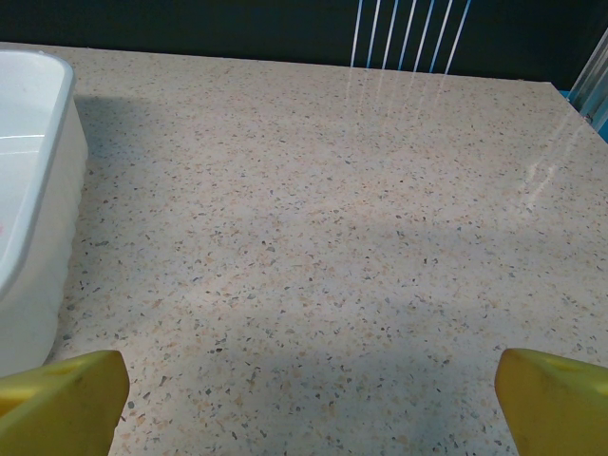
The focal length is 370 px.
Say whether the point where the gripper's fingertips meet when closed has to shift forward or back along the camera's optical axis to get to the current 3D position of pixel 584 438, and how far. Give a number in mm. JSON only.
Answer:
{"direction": "back", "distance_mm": 27}

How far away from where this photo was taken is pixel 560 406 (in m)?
0.07

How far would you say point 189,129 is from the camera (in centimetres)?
31.2

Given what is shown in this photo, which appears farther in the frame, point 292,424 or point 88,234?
point 88,234

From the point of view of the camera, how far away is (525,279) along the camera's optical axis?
0.22m

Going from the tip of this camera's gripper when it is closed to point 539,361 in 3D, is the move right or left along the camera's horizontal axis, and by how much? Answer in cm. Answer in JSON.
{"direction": "right", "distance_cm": 5.0}

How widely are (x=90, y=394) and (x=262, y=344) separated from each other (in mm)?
108

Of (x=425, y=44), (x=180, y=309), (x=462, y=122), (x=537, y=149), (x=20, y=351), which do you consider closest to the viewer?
(x=20, y=351)

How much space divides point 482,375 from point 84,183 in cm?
27.3

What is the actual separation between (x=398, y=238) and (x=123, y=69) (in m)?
0.34

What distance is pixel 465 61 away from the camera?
0.42 meters

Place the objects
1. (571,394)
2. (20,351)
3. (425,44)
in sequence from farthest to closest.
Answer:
(425,44), (20,351), (571,394)

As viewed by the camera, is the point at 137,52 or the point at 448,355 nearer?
the point at 448,355

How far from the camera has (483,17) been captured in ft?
1.27

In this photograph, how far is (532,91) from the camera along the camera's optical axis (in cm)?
40.3

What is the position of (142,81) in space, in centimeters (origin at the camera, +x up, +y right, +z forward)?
(15.0, -16.2, 36.7)

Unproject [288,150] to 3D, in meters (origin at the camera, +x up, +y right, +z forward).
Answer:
(0.065, -0.014, 0.299)

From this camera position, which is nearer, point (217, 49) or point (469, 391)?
point (469, 391)

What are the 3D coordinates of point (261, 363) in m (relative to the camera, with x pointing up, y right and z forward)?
(-0.063, -0.021, 0.177)

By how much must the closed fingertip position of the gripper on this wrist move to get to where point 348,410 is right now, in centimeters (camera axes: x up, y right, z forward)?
(-4.5, 1.8, 7.1)

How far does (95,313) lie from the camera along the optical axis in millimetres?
189

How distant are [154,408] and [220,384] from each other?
0.096 feet

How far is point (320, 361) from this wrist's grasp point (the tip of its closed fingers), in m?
0.09

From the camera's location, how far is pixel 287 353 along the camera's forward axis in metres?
0.18

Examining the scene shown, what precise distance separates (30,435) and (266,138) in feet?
0.89

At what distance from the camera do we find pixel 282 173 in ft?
0.91

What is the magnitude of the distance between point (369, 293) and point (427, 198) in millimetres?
99
